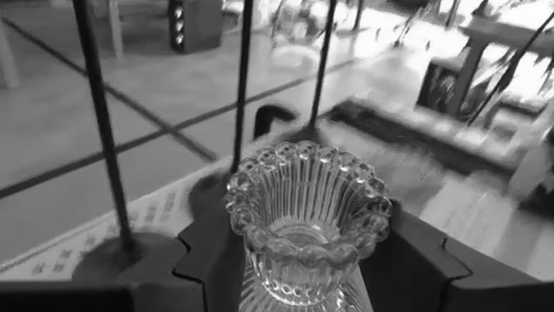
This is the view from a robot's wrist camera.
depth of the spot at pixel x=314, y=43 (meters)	4.50
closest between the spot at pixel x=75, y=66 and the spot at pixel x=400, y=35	spot at pixel x=75, y=66
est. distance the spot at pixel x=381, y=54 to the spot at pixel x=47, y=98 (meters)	3.47
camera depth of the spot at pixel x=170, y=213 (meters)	0.28
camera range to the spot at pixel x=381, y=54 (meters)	4.34
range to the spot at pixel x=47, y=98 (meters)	2.65
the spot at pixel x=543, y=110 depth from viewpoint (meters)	2.60
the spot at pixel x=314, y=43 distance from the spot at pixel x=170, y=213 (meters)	4.49
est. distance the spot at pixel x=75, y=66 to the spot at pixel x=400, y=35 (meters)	3.71
